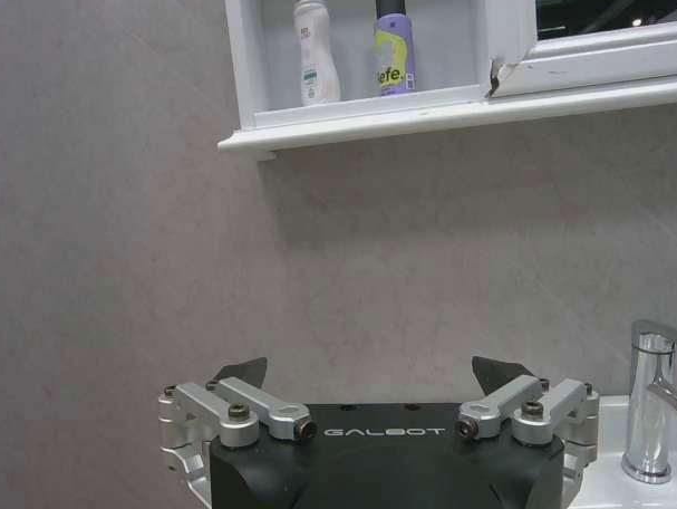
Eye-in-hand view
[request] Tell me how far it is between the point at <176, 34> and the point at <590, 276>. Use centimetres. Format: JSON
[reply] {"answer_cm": 64.4}
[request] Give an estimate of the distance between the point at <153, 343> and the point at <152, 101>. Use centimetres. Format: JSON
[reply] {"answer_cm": 35.5}
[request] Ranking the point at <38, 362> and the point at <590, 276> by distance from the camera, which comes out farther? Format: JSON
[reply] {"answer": "point at <38, 362>"}
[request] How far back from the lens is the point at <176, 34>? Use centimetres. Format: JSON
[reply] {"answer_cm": 60.3}
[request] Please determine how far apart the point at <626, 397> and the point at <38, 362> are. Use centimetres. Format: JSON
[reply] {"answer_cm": 88.0}
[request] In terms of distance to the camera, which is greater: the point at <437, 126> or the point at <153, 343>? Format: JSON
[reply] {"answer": "point at <153, 343>"}
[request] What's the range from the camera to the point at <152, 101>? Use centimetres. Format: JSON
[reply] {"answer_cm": 62.1}
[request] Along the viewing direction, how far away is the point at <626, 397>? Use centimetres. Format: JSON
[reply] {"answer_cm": 56.9}
